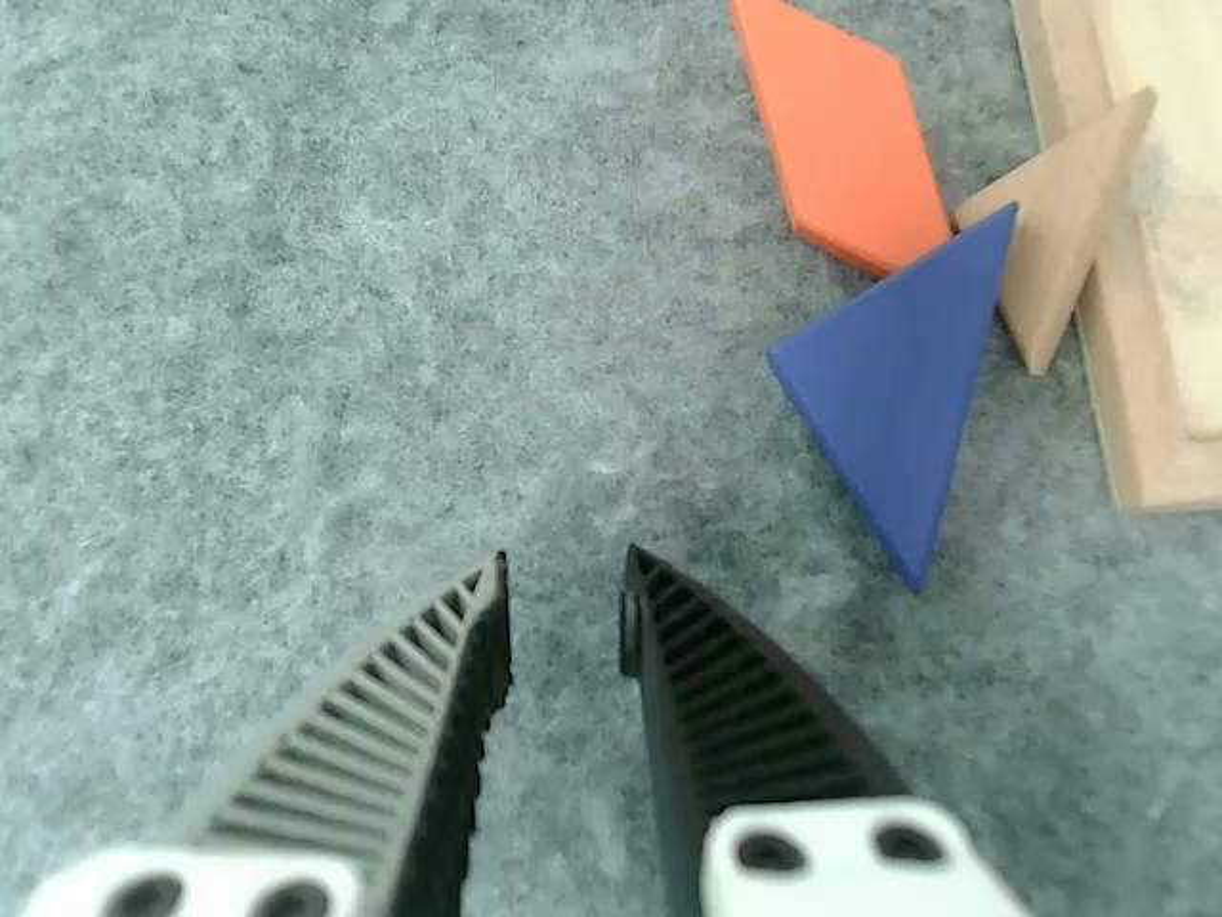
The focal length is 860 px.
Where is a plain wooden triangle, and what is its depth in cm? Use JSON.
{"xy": [1060, 239], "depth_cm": 14.6}
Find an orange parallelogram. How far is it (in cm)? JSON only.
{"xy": [842, 123], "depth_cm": 15.6}
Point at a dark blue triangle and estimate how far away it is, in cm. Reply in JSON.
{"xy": [907, 381], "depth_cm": 14.3}
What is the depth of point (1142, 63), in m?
0.158
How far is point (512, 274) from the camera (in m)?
0.164
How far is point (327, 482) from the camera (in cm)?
15.7
